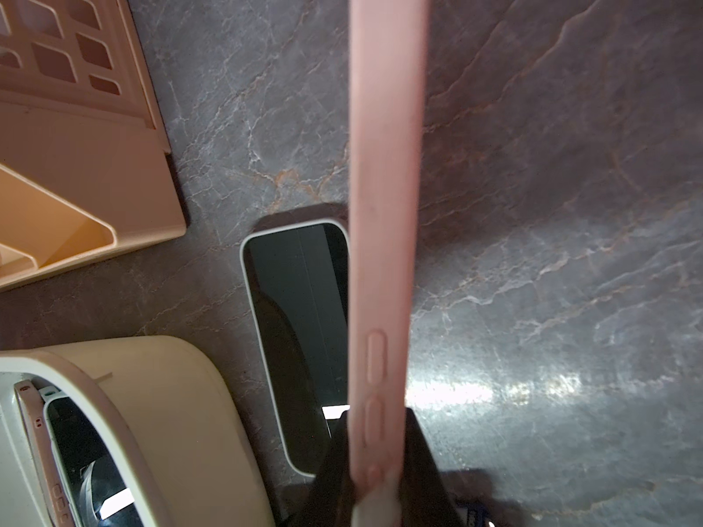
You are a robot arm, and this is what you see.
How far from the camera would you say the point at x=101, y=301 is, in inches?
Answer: ~10.4 inches
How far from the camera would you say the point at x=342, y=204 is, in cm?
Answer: ~16.5 centimeters
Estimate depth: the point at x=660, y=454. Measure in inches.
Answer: ~5.0 inches
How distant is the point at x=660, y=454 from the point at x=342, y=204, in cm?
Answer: ~19.0 centimeters
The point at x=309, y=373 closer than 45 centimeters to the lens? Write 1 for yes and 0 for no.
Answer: 1
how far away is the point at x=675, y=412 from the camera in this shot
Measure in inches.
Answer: ~4.8 inches
